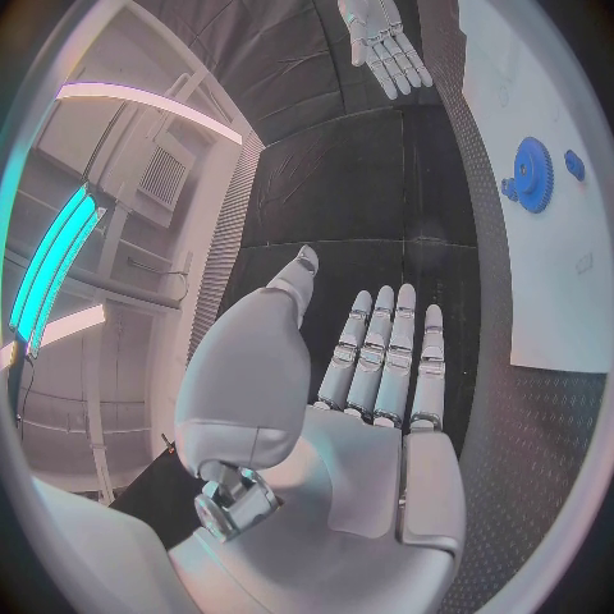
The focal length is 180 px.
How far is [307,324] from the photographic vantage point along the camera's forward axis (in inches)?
29.48

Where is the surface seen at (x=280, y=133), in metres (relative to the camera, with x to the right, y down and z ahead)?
(-0.219, -1.047, 1.039)

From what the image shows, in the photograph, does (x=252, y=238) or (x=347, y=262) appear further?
(x=252, y=238)

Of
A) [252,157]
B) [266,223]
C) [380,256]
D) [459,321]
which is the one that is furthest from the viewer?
[252,157]

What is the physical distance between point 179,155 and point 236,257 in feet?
4.188

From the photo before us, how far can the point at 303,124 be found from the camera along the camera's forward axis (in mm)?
953

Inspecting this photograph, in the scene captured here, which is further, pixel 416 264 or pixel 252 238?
pixel 252 238

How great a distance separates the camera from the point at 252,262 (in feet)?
3.188

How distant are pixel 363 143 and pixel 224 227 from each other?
1056mm

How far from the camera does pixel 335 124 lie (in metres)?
0.856

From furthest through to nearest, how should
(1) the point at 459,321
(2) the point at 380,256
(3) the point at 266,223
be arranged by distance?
(3) the point at 266,223, (2) the point at 380,256, (1) the point at 459,321

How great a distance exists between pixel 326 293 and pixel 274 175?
78.4cm

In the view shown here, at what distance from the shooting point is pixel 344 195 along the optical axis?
0.764m

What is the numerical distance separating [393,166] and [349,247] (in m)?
0.395

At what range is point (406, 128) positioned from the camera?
64.0cm

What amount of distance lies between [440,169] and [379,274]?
507mm

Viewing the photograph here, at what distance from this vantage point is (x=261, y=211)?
1.016 meters

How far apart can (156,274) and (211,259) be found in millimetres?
982

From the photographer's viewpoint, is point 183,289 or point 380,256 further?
point 183,289

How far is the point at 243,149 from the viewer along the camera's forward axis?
1.295m

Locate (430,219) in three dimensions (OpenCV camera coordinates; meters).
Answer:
(0.485, -0.288, 0.567)

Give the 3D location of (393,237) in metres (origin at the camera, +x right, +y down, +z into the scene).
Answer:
(0.338, -0.232, 0.636)

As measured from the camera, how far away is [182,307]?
128.4cm
